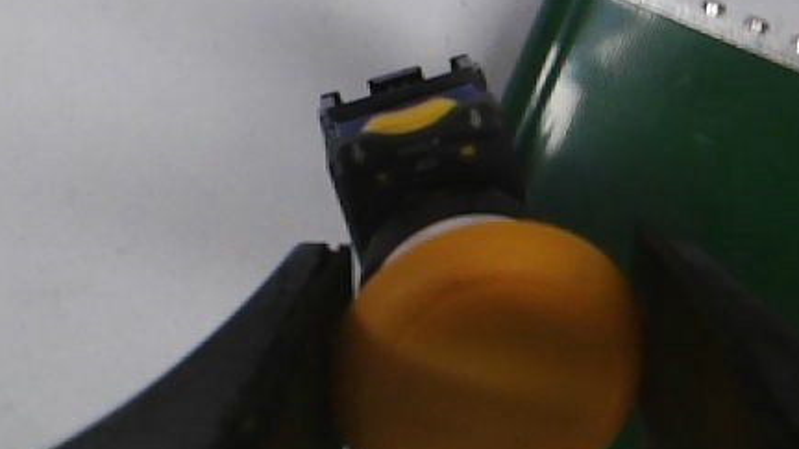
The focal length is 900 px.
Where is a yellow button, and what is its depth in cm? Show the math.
Pixel: (489, 353)
Edges: (335, 365), (639, 365)
Size in the image = 639 - 335 = 304 px
Physical size ~ 3.6 cm
Depth = focal length * physical size / size in the image = 900 * 3.6 / 304 = 10.7 cm
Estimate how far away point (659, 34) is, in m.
0.238
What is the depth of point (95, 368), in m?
0.291
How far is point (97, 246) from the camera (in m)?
0.287
